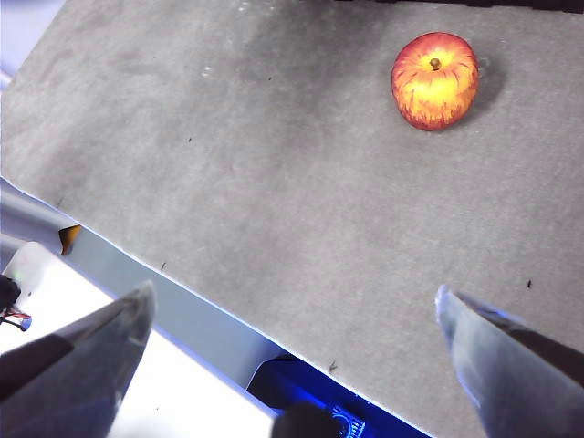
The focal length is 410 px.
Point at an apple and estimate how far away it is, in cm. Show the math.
Position in the image: (435, 81)
Endpoints: (435, 32), (435, 130)
Size in the image = 130 − 32 = 98 px
Physical size ≈ 7.9 cm
Distance from the camera = focal length × physical size / size in the image = 410 × 7.9 / 98 = 33.1 cm
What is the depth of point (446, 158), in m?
0.36
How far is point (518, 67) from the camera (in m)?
0.37
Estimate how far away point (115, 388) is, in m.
0.11
